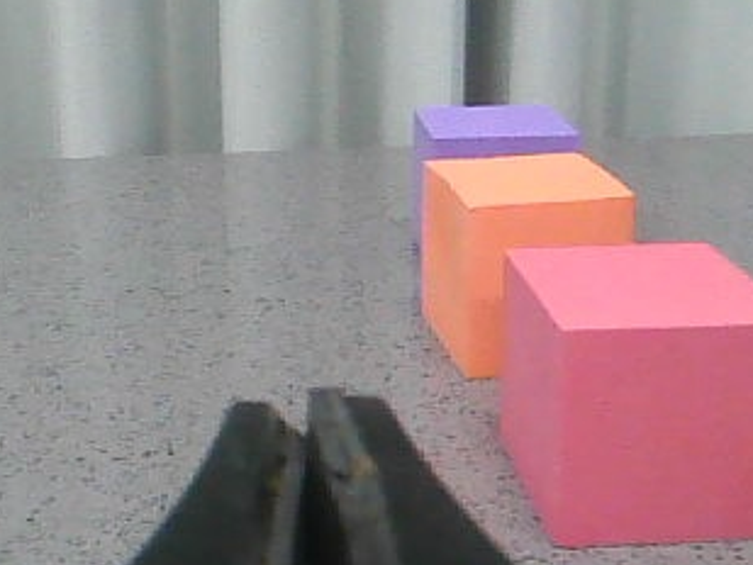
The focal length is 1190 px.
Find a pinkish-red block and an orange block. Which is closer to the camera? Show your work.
Pinkish-red block: at (649, 393), depth ≈ 29.5 cm
Orange block: at (508, 200), depth ≈ 39.4 cm
Compare the depths: 29.5 < 39.4
Closer to the camera: pinkish-red block
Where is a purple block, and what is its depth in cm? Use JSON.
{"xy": [449, 132], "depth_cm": 49.5}
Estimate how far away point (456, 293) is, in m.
0.408
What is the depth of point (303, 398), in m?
0.393
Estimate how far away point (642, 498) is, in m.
0.304
